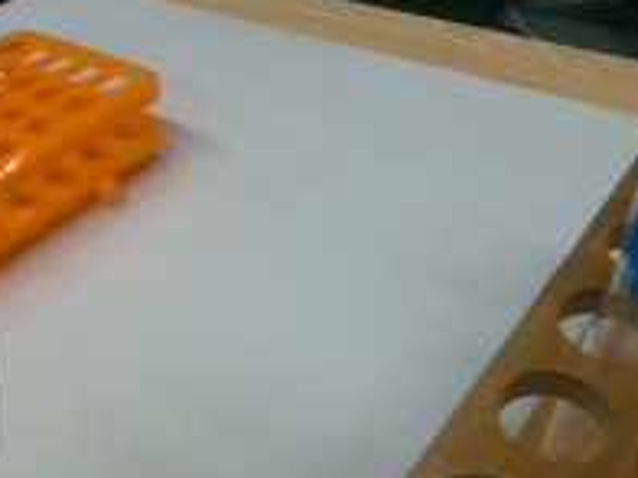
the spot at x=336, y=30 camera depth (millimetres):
526
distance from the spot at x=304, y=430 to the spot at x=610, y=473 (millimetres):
127
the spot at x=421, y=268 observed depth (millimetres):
304
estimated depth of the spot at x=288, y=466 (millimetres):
233
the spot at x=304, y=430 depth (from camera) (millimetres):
244
